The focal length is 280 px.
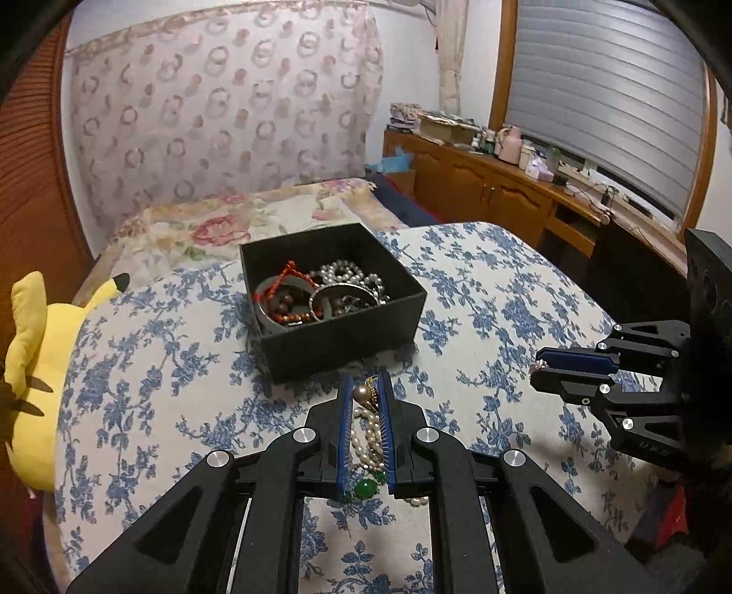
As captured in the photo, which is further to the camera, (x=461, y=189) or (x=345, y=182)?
(x=461, y=189)

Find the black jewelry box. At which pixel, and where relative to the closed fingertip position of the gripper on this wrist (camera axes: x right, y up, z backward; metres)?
(332, 302), offset (-0.031, 0.043, -0.128)

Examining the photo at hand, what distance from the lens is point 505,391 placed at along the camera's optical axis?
0.708 ft

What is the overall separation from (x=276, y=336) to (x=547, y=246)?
1.498 meters

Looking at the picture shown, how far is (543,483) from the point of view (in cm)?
5.3

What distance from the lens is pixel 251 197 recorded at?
3.976 feet

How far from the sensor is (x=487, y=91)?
1.424 metres

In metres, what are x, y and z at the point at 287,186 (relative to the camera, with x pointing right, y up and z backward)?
(-0.602, 0.961, -1.959)

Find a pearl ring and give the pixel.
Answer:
(364,394)

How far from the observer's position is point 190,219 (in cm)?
104.1

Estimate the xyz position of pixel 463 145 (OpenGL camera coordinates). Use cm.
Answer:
(62.7, 107.0, -151.0)

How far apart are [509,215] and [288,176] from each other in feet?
5.150

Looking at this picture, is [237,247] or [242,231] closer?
[237,247]

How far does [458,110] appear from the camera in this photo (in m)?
1.673

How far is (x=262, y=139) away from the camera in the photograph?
1.625 m

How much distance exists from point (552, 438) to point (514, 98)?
6.986 feet

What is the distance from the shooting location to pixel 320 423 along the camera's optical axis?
3.49 inches

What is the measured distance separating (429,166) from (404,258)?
1.681 m

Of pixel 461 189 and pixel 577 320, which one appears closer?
pixel 577 320
